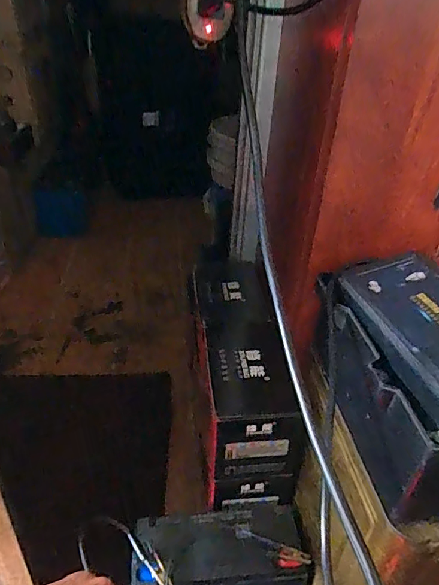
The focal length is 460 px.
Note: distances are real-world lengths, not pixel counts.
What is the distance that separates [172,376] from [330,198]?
562mm

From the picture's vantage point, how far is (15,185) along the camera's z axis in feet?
3.49

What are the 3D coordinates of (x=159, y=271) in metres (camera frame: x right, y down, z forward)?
(-0.167, -0.058, 1.291)

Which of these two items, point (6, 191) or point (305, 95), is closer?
point (305, 95)

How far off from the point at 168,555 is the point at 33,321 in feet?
2.19

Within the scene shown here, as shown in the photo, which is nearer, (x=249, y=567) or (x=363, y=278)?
(x=363, y=278)

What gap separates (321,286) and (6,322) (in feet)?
2.58

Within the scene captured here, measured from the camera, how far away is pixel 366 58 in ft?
1.15

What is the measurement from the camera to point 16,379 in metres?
0.86

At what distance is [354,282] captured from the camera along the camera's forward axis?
0.40m

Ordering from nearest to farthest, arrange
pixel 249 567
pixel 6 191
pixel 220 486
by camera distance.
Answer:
pixel 249 567 < pixel 220 486 < pixel 6 191

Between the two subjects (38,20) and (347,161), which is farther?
(38,20)

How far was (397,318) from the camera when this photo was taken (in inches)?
13.74

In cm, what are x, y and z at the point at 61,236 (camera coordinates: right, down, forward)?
(-42.5, -15.0, 125.0)

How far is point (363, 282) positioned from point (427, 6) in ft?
0.69

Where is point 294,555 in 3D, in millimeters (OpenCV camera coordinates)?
(78, 272, 459)

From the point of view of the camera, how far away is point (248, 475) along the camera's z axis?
0.50 meters

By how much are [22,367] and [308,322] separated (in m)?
0.64

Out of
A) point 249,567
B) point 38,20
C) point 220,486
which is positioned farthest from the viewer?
point 38,20

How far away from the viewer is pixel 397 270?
39.5cm

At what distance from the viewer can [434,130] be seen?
39.3 cm

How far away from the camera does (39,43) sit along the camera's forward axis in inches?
38.03

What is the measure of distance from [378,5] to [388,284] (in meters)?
0.21
